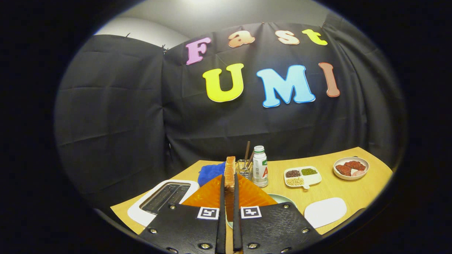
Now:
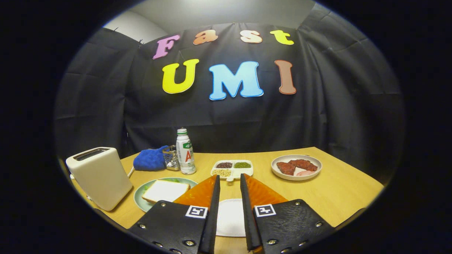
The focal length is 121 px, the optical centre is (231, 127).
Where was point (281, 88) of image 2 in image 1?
[328, 92]
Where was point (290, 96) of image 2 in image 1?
[335, 99]
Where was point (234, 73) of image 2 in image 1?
[284, 78]
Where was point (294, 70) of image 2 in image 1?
[335, 72]
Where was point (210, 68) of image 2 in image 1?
[258, 73]
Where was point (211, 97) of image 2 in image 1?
[264, 104]
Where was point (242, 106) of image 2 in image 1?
[297, 112]
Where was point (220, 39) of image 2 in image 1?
[257, 41]
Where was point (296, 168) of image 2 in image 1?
[351, 169]
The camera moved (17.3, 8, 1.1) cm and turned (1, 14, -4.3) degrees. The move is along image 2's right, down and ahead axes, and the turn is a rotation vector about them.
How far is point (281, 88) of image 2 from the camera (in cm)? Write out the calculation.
In image 1: (328, 92)
Lens distortion: too large to triangulate
Depth by eye ≈ 69.9 cm
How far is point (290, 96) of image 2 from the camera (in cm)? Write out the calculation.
In image 1: (335, 99)
Lens distortion: too large to triangulate
Depth by eye ≈ 70.3 cm
